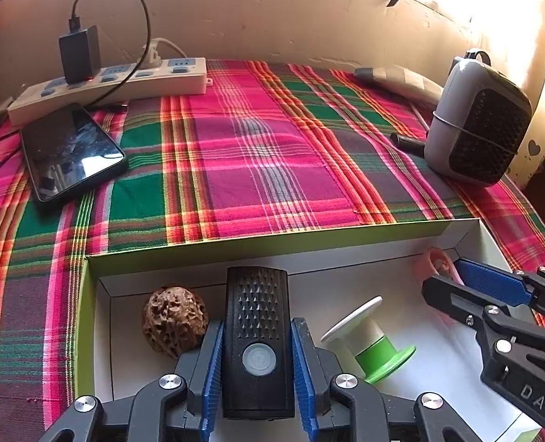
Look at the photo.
depth to the brown bumpy walnut at (174, 321) = 99 millimetres
measured depth of the round button at (259, 360) = 98 millimetres
point (379, 127) observed depth = 313 millimetres
point (290, 79) depth estimate = 371 millimetres
distance the round button at (259, 360) to the brown bumpy walnut at (174, 321) = 36 millimetres
